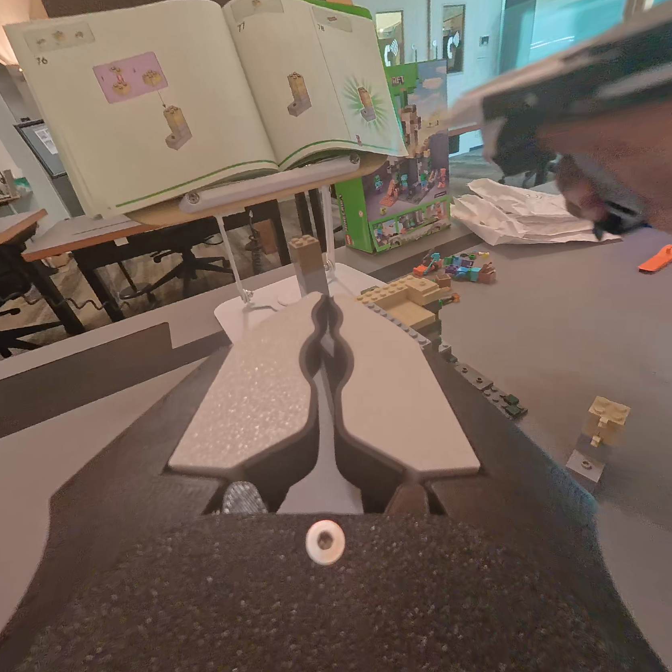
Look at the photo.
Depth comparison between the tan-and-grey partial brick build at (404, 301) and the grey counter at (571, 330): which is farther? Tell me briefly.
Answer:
The grey counter, I'd say.
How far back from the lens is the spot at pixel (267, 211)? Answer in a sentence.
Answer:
Its depth is about 165.9 centimeters.
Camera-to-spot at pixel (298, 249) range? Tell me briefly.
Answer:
Roughly 19.8 centimeters.
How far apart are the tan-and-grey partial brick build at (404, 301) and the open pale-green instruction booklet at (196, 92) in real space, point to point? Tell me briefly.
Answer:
Looks like 29.5 centimeters.
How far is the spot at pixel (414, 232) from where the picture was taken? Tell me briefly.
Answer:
Roughly 58.5 centimeters.
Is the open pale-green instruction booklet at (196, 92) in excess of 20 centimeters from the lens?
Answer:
yes
